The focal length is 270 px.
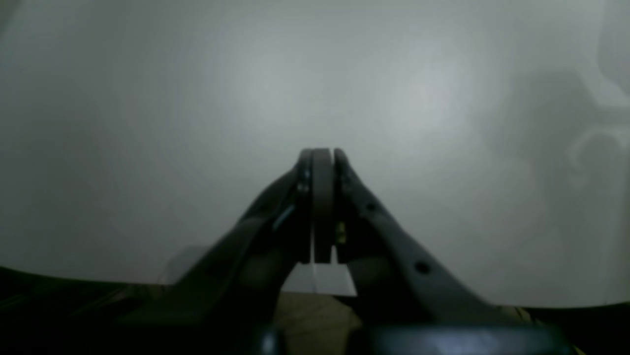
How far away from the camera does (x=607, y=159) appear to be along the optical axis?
0.138 m

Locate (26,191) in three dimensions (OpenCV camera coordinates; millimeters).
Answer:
(-194, 7, 172)

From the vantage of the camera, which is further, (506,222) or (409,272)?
(506,222)

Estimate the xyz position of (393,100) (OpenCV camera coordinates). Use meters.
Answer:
(0.041, -0.045, 0.150)

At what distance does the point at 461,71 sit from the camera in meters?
0.147

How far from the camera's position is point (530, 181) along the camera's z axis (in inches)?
5.54

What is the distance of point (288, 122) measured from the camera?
0.509ft

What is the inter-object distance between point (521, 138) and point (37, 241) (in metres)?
0.302

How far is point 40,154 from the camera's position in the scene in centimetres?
17.1

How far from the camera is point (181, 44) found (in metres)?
0.162

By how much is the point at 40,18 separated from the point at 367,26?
21.3 cm

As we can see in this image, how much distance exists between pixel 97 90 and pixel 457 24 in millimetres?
221

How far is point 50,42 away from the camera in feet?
0.558

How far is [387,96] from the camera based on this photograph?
0.494 feet

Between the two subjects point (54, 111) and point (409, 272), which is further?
point (54, 111)

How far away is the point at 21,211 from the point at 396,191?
0.242 meters

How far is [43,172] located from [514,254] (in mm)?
288

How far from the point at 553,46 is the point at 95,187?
28.0 cm

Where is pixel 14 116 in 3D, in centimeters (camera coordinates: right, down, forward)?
(-20.3, -4.2, 17.3)

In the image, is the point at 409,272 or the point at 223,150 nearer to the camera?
the point at 409,272

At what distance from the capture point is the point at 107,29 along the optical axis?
0.167 metres
